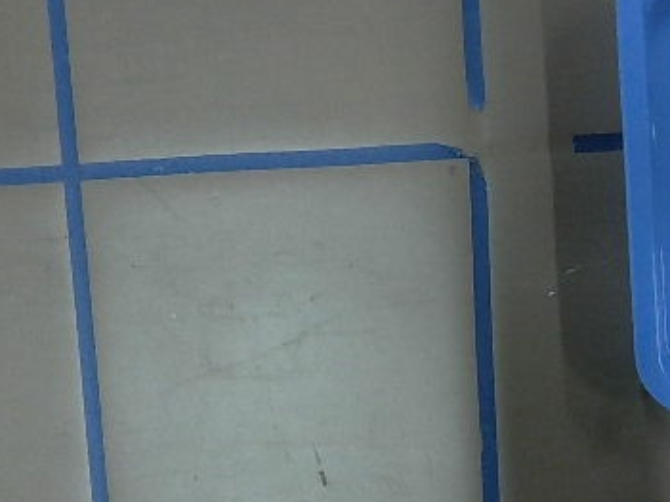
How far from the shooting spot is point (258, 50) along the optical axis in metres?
0.52

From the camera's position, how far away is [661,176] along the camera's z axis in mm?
504

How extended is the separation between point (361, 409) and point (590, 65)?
24.3 centimetres

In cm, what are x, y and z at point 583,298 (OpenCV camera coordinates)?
(14.7, 2.8, 51.5)

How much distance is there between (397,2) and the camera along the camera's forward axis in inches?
20.00

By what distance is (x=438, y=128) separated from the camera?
1.683 feet

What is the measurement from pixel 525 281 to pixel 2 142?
320mm

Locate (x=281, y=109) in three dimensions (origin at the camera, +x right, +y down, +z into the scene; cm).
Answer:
(-3.1, -8.2, 52.1)

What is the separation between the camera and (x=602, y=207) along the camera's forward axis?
0.51m

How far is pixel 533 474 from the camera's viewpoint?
529mm

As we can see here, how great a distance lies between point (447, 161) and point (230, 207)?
0.13 metres

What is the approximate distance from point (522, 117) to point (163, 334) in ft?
0.82

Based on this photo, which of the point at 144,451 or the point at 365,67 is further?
the point at 144,451

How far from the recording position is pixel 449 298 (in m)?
0.52

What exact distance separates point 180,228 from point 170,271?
0.03 m

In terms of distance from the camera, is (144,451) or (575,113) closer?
(575,113)

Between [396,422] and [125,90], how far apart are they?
10.01 inches

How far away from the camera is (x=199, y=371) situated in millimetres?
542

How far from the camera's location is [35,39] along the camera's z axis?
0.53m

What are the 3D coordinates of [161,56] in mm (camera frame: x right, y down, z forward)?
(-101, -113, 524)
